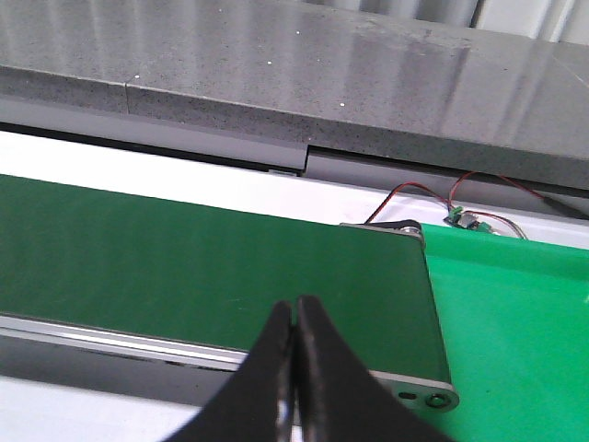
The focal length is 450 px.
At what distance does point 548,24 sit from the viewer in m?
1.033

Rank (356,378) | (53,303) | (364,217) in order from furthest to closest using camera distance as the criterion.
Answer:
(364,217), (53,303), (356,378)

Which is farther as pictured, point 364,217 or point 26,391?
point 364,217

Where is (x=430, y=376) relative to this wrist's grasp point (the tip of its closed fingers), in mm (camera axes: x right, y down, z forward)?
(86, 75, 178)

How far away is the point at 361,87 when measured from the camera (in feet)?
2.091

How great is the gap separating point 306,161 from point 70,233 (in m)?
0.315

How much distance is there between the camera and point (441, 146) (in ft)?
1.771

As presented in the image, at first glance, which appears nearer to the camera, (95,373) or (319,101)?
(95,373)

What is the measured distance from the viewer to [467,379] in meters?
0.371

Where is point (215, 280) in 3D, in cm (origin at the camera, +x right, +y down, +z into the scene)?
(-5.7, 5.3, 34.1)

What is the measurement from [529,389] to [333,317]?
7.13 inches

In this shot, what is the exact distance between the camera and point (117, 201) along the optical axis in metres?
0.403

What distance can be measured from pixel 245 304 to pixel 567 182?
43.9 cm

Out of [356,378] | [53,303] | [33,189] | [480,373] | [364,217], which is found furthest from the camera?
[364,217]

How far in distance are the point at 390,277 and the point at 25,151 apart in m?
0.480

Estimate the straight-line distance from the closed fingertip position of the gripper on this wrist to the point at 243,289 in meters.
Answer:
0.226

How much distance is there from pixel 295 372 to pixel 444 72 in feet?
2.449

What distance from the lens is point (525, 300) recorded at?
1.491 ft

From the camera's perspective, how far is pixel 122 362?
307 millimetres

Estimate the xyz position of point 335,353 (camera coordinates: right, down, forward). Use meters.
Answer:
(0.008, 0.027, 0.085)

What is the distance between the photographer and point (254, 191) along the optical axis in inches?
22.14

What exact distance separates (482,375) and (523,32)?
3.100ft

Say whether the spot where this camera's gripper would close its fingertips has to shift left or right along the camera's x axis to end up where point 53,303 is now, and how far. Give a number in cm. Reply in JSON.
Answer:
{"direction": "left", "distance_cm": 16.2}

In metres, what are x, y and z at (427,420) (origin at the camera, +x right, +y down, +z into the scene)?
(0.101, 0.155, 0.338)

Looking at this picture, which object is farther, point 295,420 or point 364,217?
point 364,217

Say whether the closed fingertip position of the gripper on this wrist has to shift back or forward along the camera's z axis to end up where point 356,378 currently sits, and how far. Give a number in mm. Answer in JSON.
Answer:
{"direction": "back", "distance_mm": 40}

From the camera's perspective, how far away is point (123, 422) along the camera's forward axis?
0.317 meters
